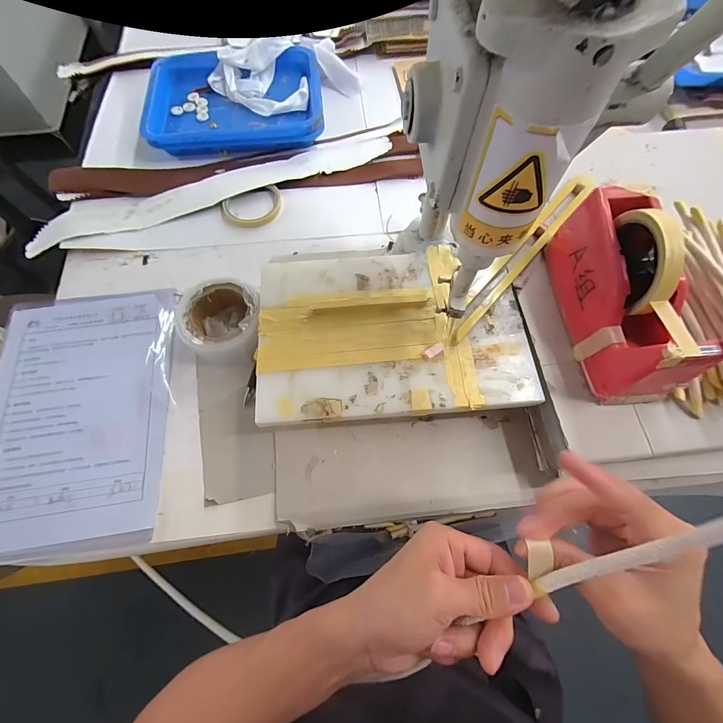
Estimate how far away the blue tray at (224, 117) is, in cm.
59.8
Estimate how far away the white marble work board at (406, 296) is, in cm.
39.4
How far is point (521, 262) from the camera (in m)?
0.422
